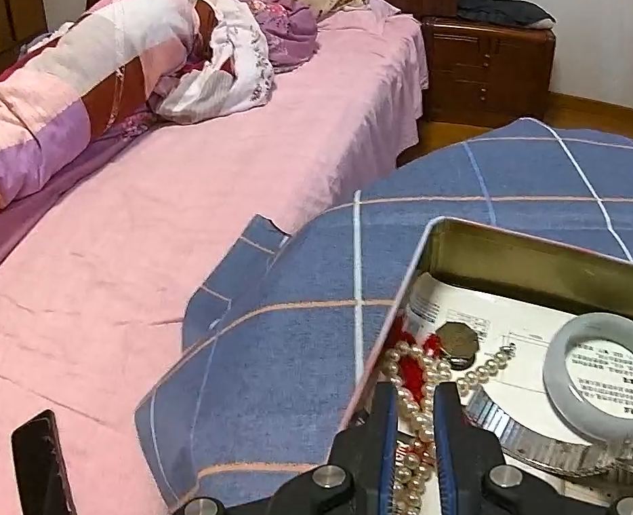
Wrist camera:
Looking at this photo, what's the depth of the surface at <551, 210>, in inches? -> 10.0
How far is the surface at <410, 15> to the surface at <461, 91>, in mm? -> 385
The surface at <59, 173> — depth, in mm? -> 673
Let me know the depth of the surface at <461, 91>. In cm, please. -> 151.6
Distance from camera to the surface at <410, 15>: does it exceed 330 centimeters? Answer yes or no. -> No.
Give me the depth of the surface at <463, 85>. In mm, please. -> 1496
